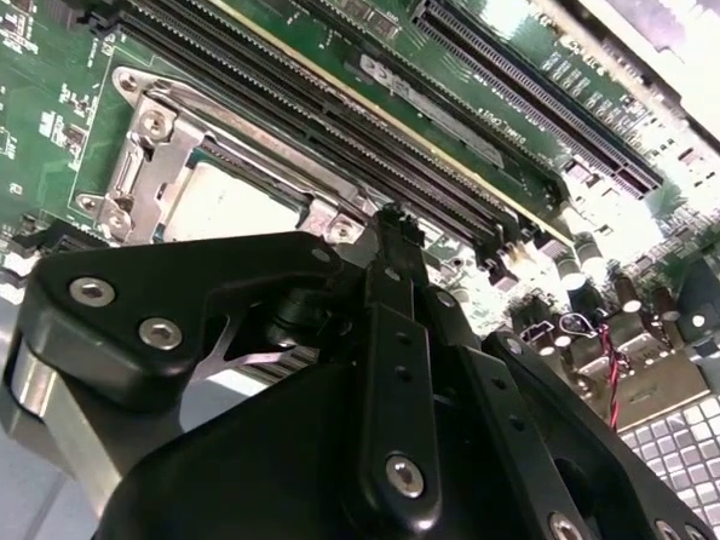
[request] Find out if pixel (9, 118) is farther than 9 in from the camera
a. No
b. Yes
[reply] a
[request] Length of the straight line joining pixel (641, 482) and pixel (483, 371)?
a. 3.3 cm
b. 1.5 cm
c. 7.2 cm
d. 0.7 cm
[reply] a
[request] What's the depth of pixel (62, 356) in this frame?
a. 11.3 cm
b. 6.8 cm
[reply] b
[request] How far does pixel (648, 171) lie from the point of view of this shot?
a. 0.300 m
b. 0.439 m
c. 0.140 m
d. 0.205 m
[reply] c
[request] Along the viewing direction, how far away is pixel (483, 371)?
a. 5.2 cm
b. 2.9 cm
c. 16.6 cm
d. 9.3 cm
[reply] d
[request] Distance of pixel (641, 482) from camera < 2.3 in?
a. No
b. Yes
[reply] a
